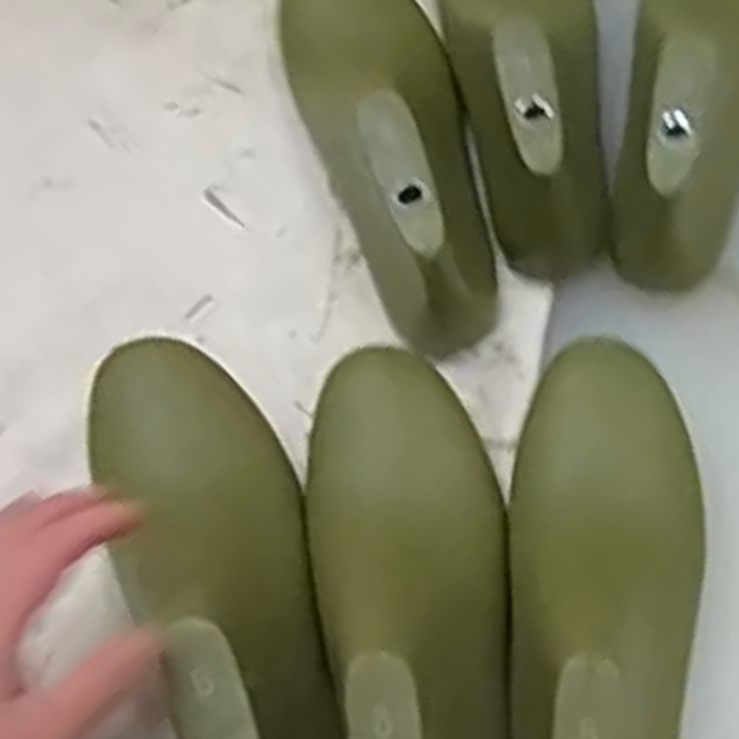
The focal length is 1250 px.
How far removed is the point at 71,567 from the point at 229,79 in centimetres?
35.2

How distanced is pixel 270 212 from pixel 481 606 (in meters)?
0.260

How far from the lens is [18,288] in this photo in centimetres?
66.8

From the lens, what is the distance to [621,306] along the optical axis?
1.986 ft

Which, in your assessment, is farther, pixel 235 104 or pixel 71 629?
pixel 235 104

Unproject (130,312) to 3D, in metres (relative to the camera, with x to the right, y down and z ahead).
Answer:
(-0.118, -0.028, 0.652)

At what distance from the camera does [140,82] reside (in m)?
0.719

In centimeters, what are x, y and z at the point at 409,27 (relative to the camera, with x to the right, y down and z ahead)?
(2.4, -18.9, 70.2)

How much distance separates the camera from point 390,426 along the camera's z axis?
54.5 cm

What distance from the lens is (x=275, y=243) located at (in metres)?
0.657

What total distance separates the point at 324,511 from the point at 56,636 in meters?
0.144

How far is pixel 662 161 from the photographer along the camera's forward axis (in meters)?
0.553

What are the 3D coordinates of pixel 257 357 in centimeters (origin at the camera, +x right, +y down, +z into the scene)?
(-5.4, -0.6, 62.9)

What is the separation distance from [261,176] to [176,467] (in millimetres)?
193

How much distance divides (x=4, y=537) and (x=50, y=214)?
276 mm

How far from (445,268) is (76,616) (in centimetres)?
21.9

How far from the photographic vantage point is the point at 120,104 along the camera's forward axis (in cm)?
71.8

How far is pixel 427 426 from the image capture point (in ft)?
1.778

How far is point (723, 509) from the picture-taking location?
1.772 feet
